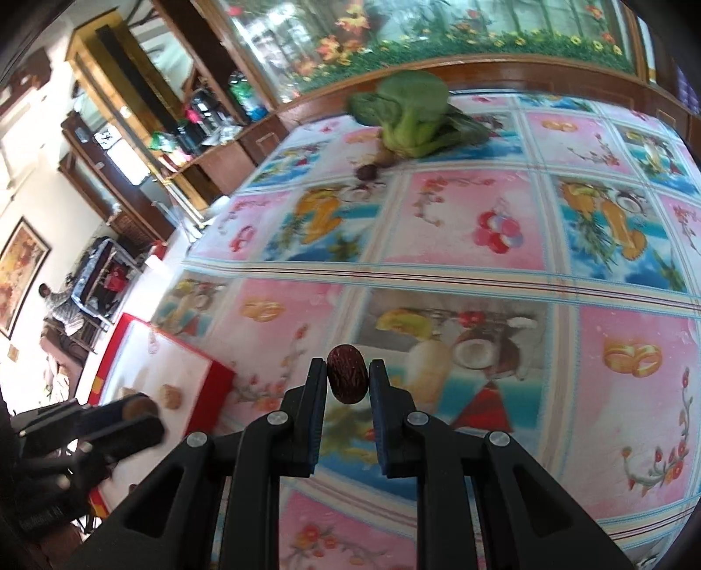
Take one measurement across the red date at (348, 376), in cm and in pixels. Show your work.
Actual size ≈ 2.8 cm
Endpoints: (342, 344), (353, 404)
Apparent size = √((353 − 342)² + (404 − 344)²) = 61 px
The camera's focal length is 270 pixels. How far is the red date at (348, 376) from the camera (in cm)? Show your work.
Distance from the camera = focal length × actual size ÷ apparent size = 270 × 2.8 ÷ 61 = 12.4 cm
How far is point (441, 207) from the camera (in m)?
0.205
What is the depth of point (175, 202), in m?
1.689
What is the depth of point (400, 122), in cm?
23.3
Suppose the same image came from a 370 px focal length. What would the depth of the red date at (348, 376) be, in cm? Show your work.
Distance from the camera = focal length × actual size ÷ apparent size = 370 × 2.8 ÷ 61 = 17.0 cm
